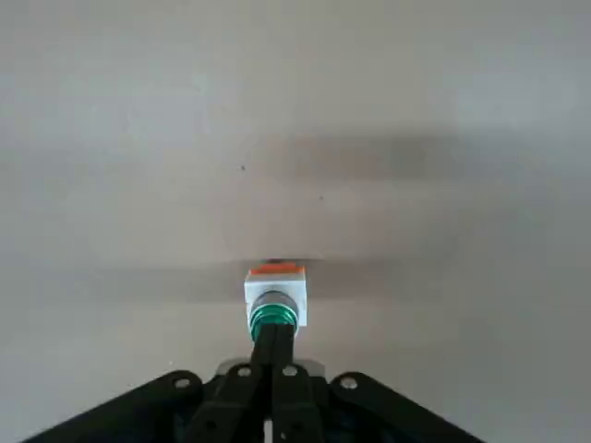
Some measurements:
- Say whether the spot at (x=343, y=193) is located less than 20 inches from the camera that shot this. True or false?
- True
- Estimate how far the spot at (x=412, y=138) lies from the spot at (x=259, y=33) in the physical scene. (Unit: inches)
- Around 4.7 inches, point to point.
- What's the distance from my viewpoint to the spot at (x=412, y=138), in inches?
- It's roughly 9.5 inches from the lens.
